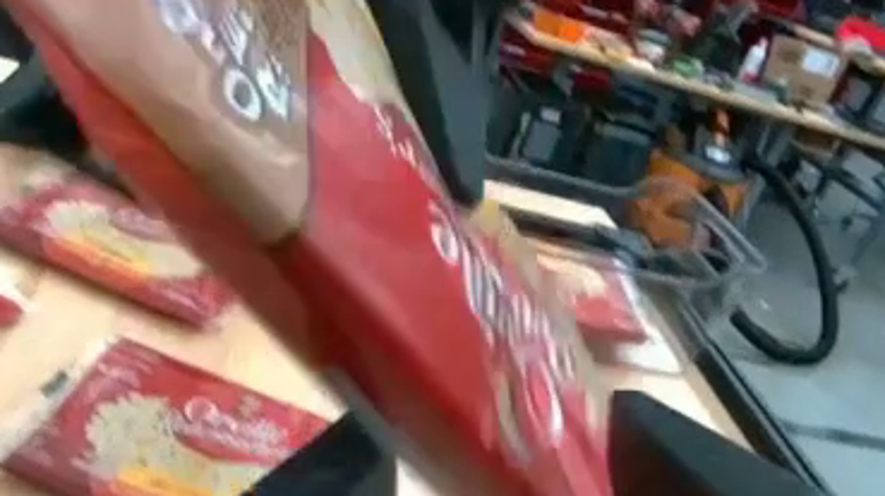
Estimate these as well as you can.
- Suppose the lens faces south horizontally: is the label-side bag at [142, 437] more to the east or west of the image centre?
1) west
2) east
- 2
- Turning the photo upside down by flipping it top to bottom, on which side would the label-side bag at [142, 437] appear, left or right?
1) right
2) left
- 2
